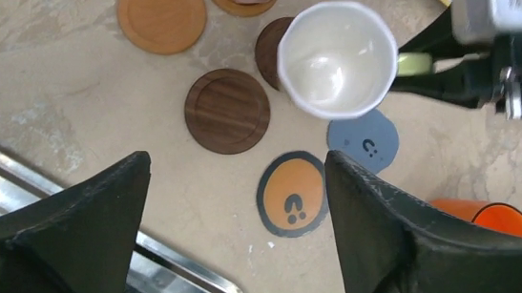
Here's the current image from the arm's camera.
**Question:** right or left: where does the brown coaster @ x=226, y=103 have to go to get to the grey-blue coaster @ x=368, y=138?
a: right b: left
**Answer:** a

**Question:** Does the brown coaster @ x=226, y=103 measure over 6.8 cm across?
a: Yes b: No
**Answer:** a

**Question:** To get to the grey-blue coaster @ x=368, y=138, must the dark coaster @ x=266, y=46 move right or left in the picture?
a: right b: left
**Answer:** a

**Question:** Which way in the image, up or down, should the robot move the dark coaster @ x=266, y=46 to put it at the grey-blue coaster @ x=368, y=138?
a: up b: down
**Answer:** b

